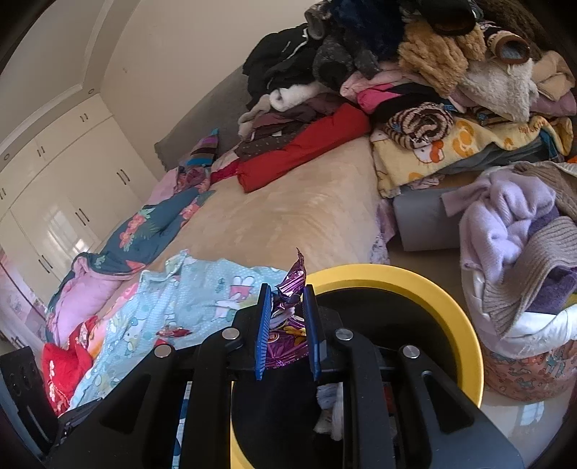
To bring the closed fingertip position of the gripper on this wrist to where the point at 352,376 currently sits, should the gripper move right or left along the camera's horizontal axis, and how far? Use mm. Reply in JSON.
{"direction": "right", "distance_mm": 18}

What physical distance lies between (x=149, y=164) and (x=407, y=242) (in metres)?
3.200

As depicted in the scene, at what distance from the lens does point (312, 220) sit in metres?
0.448

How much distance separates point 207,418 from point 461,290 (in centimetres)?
67.5

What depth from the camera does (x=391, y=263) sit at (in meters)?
0.693

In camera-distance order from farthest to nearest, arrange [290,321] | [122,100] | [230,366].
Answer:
1. [122,100]
2. [290,321]
3. [230,366]

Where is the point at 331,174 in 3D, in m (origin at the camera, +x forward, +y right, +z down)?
(0.551, 0.117, -0.162)

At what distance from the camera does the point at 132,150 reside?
2.426m

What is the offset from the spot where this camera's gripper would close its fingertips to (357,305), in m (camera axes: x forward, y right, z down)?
(0.114, 0.083, 0.044)

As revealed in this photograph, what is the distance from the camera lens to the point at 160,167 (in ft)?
8.330

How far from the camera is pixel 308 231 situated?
1.413ft

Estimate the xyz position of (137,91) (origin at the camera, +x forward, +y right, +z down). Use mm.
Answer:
(1696, -1737, -1688)

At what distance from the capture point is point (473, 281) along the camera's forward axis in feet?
0.861

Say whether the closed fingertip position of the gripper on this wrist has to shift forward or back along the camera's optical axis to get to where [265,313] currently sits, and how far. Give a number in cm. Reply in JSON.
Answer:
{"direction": "back", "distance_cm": 3.4}

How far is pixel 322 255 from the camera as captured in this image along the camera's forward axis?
0.411 meters

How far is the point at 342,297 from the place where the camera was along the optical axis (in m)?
0.250

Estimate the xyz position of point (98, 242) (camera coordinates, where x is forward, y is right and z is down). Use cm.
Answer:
(204.1, -238.9, 8.1)

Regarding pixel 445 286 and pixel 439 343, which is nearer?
pixel 439 343

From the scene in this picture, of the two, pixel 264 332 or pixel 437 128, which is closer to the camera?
pixel 264 332

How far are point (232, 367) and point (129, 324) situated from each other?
0.624 meters

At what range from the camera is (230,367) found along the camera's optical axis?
0.211ft

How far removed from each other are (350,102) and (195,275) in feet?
2.410

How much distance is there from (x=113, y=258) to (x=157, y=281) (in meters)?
0.646

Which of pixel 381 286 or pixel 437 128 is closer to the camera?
pixel 381 286

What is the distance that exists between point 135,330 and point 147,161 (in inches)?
116.14

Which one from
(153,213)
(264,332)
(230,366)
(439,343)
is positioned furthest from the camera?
(153,213)

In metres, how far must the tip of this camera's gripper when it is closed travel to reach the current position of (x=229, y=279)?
0.269
